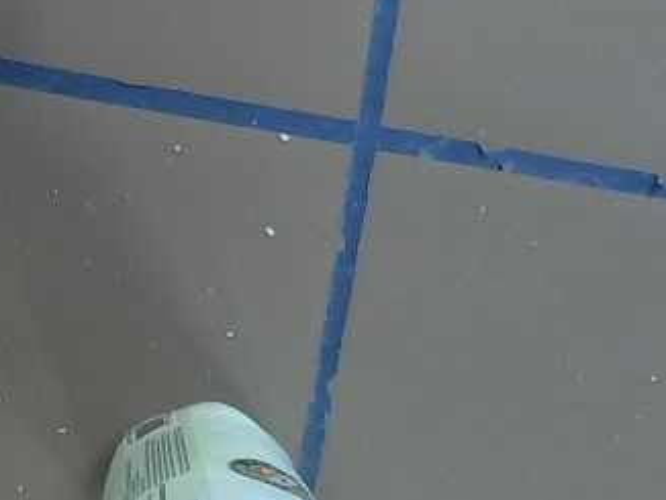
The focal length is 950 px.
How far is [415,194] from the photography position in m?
0.40

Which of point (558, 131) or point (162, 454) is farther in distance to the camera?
point (558, 131)

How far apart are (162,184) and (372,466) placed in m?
0.15

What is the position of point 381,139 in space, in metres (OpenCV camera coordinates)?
(0.019, -0.045, 0.397)

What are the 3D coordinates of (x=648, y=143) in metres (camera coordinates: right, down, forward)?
(0.131, -0.044, 0.420)

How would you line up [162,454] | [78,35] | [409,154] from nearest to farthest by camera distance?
[162,454]
[78,35]
[409,154]

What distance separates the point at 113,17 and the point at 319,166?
100mm

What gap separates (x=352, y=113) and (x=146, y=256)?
10.2cm

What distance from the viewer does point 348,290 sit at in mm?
397

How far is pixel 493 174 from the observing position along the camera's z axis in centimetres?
40.7

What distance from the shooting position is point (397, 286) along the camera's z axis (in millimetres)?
401

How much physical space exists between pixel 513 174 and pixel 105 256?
172mm

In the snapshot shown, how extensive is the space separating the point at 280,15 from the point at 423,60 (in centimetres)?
6.1

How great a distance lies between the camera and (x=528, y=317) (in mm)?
413

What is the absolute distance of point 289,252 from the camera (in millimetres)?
391

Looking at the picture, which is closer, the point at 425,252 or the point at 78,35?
the point at 78,35

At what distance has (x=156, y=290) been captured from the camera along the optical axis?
14.97 inches

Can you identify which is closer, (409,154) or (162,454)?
(162,454)

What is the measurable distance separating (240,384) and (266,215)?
0.07 meters

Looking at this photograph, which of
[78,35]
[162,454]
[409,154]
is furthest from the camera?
[409,154]

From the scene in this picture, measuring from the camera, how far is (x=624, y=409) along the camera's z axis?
424 millimetres

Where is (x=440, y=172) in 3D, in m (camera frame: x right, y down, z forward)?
(0.043, -0.031, 0.403)

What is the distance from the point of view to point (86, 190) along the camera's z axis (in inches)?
14.70
